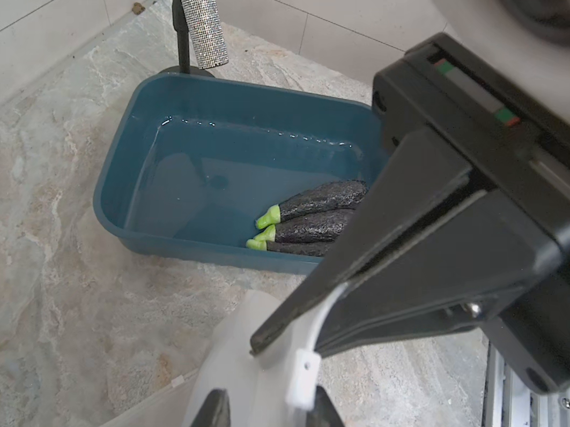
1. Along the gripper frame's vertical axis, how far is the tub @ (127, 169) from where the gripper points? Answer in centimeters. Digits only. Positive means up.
-8.7
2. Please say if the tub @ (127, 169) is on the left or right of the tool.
left
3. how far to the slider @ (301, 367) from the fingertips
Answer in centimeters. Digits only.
1.3
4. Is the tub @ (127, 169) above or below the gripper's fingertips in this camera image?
above
